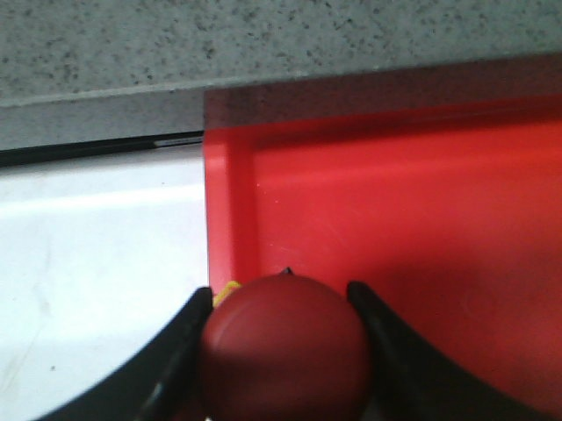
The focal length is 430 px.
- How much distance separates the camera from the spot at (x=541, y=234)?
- 9.4 inches
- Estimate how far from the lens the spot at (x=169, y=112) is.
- 7.5 inches
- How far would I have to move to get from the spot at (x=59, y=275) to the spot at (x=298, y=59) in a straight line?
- 7.2 inches
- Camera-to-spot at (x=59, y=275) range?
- 9.8 inches
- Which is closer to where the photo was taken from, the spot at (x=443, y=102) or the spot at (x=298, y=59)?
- The spot at (x=298, y=59)
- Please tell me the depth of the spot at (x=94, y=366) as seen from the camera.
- 9.2 inches
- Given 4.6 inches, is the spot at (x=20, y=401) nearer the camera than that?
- No
